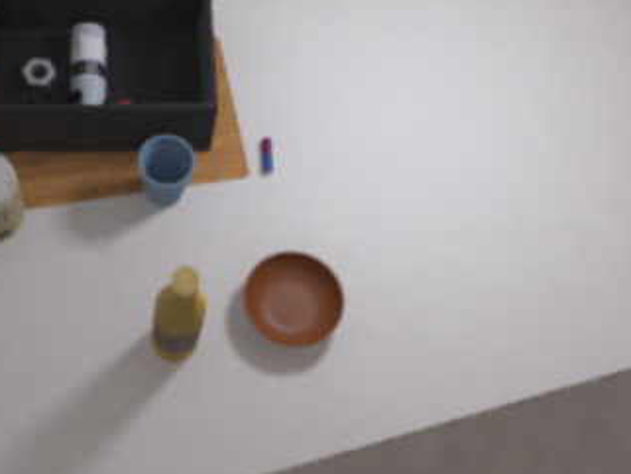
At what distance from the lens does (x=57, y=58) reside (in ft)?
4.732

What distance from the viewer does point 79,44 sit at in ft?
4.618

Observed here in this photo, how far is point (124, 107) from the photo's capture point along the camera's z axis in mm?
1302

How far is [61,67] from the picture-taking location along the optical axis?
1.438 metres

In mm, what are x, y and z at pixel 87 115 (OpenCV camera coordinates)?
(-287, -154, 1305)

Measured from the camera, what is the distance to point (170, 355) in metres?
1.284

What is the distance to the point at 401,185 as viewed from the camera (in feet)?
4.807

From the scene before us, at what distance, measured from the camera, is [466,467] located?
2.295 metres

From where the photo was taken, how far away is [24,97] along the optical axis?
1411mm

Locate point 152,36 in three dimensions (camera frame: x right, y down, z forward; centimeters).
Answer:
(-23.1, -28.5, 148.1)

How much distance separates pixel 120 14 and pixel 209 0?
145mm

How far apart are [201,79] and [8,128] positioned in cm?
28.9

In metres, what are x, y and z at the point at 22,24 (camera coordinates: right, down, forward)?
(-0.409, -0.298, 1.440)

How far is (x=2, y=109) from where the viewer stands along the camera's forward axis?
4.171 feet
